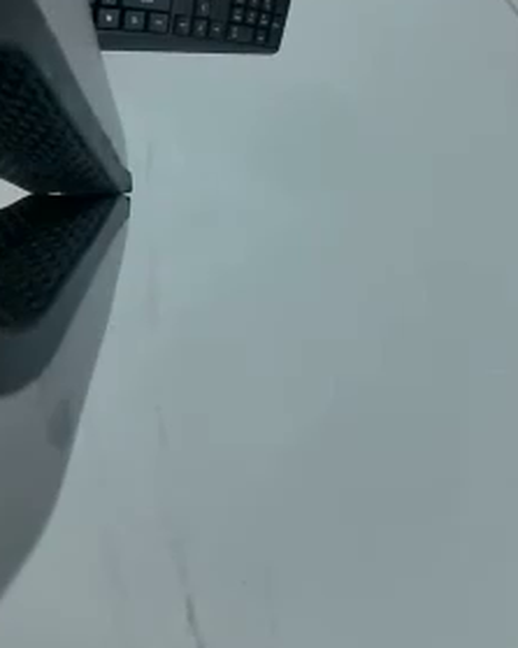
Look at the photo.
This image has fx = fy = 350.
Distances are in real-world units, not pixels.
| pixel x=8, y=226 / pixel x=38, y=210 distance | 1.1 cm. |
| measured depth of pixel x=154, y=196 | 55.2 cm. |
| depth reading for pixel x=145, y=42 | 25.2 cm. |
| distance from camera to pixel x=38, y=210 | 9.7 cm. |
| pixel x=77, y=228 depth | 9.0 cm. |
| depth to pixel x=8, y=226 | 9.1 cm. |
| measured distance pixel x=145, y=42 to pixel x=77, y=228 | 28.9 cm. |
